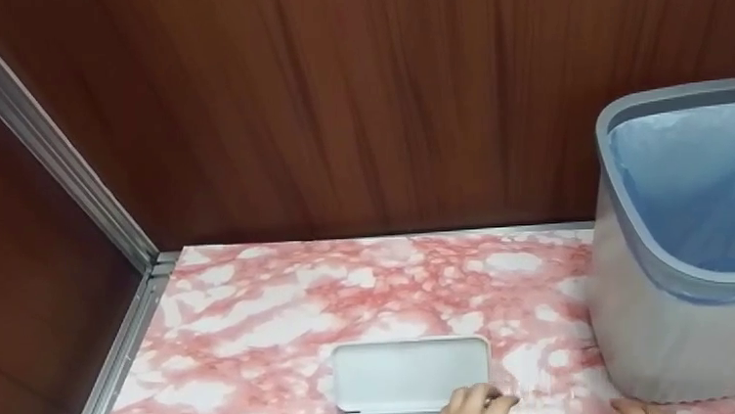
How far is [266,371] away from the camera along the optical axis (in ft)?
2.39

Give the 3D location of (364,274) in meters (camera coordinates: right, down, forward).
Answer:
(-0.004, 0.108, 0.817)

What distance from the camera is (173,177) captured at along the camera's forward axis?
861 millimetres

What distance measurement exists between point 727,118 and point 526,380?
380mm

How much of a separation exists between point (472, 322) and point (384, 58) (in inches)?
14.73

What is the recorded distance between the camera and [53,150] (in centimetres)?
80.3

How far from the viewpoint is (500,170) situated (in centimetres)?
78.3

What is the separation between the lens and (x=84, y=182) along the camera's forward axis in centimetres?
85.0

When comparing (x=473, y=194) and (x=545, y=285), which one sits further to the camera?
(x=473, y=194)

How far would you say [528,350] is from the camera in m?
0.66

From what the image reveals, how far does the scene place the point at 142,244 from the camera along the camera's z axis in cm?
96.0

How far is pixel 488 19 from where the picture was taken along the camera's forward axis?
628mm

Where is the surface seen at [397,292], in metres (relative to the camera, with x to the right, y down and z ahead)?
(0.046, 0.130, 0.782)

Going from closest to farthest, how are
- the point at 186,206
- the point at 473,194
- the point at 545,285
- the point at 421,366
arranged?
the point at 421,366, the point at 545,285, the point at 473,194, the point at 186,206

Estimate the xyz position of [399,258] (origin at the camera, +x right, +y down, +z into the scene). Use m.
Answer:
(0.052, 0.083, 0.827)

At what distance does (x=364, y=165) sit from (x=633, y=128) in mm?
397

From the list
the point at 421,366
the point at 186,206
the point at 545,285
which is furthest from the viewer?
the point at 186,206

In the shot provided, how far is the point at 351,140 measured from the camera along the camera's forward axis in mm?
775

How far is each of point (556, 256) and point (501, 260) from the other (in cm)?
8.6

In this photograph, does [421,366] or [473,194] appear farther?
[473,194]

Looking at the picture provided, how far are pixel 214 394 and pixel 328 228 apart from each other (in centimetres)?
32.4

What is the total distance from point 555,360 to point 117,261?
756 millimetres
